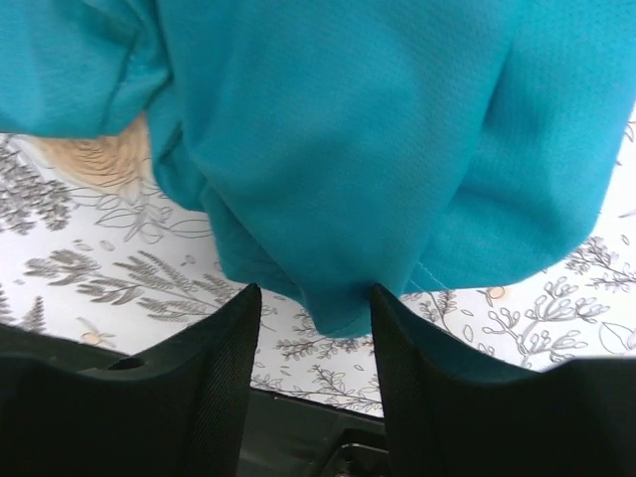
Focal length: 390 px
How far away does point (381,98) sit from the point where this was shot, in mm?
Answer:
105 mm
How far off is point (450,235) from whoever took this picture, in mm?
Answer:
136 mm
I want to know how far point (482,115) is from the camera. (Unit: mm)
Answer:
109 mm
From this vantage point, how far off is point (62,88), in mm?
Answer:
116 mm
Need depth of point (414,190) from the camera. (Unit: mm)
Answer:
119 mm
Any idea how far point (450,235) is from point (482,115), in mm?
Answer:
43 mm
